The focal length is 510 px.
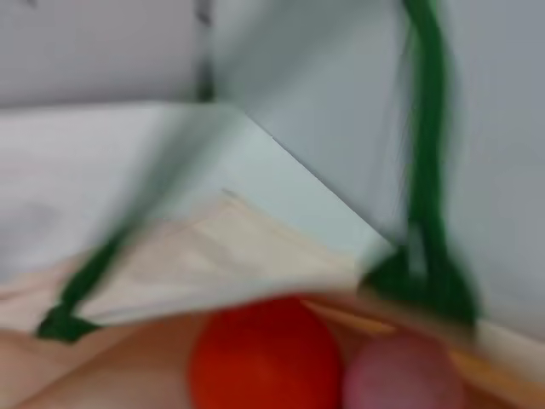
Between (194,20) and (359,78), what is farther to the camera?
(194,20)

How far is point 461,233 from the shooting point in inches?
16.70

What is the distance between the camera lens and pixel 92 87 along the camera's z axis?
0.67m

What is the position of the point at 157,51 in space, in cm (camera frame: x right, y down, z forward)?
(-16.1, -20.5, 69.1)

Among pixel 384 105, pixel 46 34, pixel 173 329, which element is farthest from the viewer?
pixel 46 34

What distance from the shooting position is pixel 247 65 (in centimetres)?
67.6

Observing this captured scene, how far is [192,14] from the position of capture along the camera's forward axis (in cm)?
69.3

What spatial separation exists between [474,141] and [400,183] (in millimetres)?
94

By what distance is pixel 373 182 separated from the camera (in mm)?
507

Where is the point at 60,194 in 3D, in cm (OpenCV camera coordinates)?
(-21.0, -1.0, 50.3)

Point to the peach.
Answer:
[404,376]

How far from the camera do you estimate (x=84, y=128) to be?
638 millimetres

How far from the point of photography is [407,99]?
44.3 centimetres

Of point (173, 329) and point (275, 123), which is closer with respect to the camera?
point (173, 329)

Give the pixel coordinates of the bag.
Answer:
(229, 256)

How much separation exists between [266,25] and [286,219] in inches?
10.06

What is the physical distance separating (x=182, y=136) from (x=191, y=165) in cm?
7.7

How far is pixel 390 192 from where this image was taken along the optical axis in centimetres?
48.9

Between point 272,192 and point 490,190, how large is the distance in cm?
22.5
